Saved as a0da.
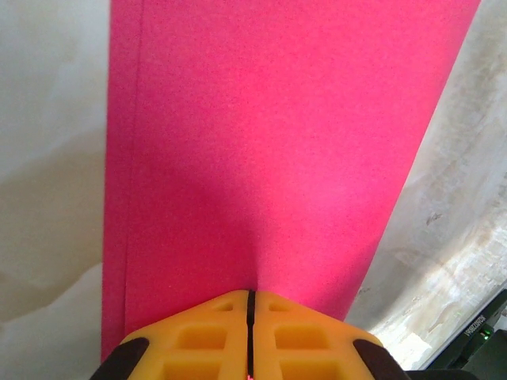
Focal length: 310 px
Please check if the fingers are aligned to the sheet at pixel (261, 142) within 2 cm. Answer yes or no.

No.

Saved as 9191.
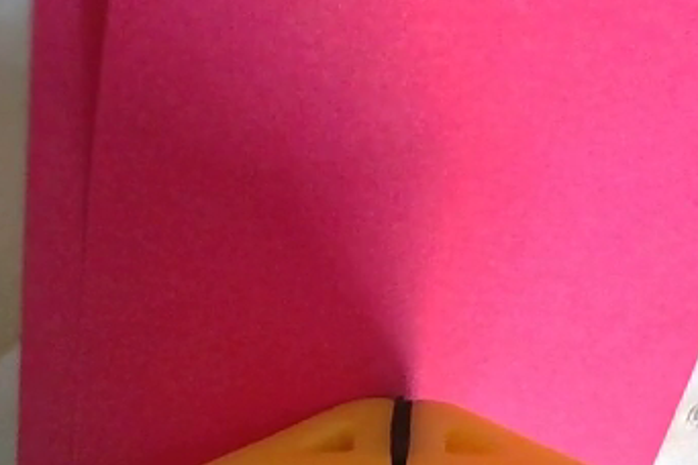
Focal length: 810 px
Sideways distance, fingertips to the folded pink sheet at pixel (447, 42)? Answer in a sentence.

The arm's lateral step to align the jaws with the folded pink sheet at pixel (447, 42) is 0.4 cm to the right.

